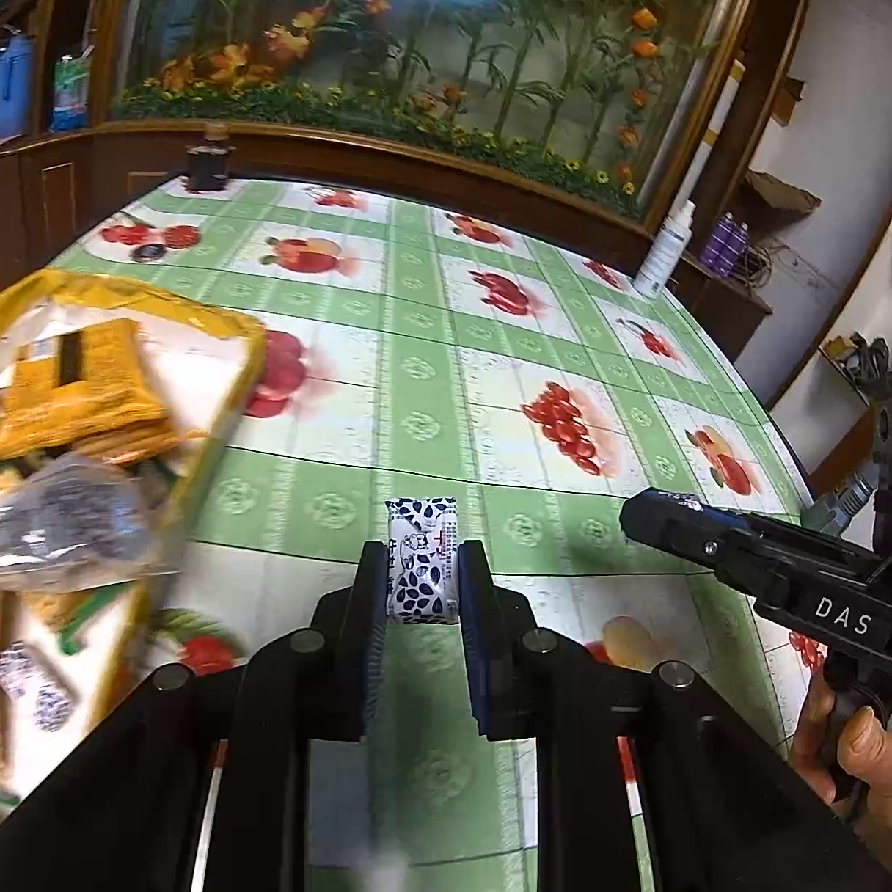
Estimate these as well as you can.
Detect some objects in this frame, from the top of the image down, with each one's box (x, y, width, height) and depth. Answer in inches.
1. dark glass bottle: [186, 123, 47, 68]; 17.9 in
2. white spray bottle: [634, 200, 61, 99]; 22.2 in
3. purple bottle: [698, 212, 37, 57]; 45.9 in
4. purple bottle: [712, 223, 37, 54]; 45.5 in
5. orange snack packet: [73, 420, 131, 45]; 6.7 in

